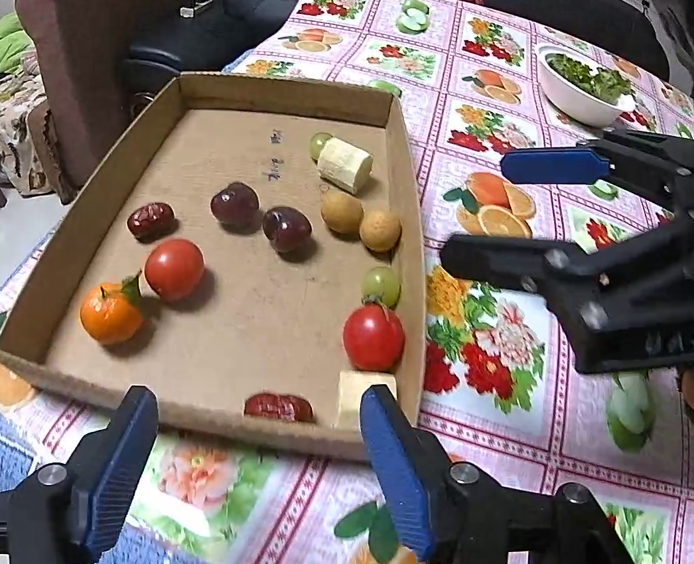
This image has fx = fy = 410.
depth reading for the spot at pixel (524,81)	18.7in.
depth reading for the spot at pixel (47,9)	29.7in.
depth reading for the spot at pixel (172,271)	7.8in.
